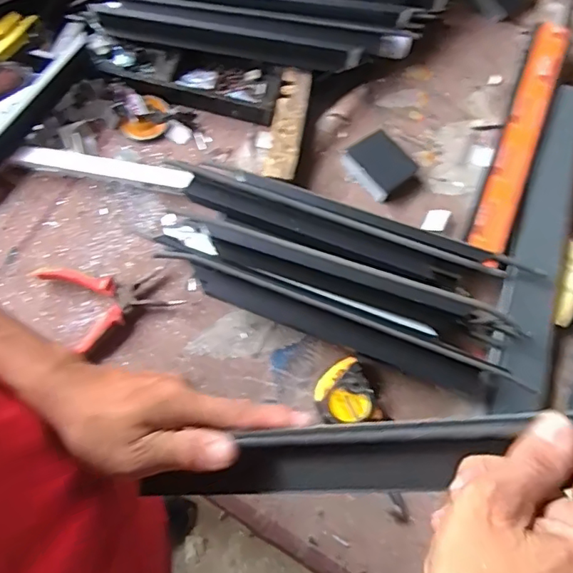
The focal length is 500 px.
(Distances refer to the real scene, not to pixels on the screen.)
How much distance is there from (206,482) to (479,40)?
0.811m

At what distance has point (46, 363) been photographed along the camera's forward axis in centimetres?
33.9

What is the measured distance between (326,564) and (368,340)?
24.6 centimetres

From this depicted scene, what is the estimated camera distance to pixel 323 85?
0.819m

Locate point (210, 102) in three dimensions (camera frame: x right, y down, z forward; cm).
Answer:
(-11.9, -29.0, 73.7)

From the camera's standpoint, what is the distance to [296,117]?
28.61 inches

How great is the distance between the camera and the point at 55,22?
27.90 inches

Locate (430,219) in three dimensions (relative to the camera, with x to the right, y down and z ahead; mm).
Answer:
(196, -100, 737)

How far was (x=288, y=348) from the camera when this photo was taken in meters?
0.670

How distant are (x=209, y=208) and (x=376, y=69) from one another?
0.393 metres

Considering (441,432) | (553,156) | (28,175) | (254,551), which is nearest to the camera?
(441,432)

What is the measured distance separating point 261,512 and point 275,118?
518 mm

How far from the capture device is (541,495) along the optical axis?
0.292 metres

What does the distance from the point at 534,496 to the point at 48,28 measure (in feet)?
2.738

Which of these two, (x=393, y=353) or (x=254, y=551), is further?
(x=254, y=551)

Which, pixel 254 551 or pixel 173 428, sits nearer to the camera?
pixel 173 428

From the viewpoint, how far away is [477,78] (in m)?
0.823

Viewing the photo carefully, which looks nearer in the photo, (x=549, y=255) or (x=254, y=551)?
(x=549, y=255)

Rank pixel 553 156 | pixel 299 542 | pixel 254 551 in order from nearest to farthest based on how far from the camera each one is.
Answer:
pixel 299 542 < pixel 553 156 < pixel 254 551

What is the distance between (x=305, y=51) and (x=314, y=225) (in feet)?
0.958

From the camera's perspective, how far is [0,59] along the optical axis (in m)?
0.678

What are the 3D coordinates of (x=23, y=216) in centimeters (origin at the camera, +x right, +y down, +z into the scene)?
(-37.7, -10.0, 66.0)

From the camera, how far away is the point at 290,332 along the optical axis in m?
0.677
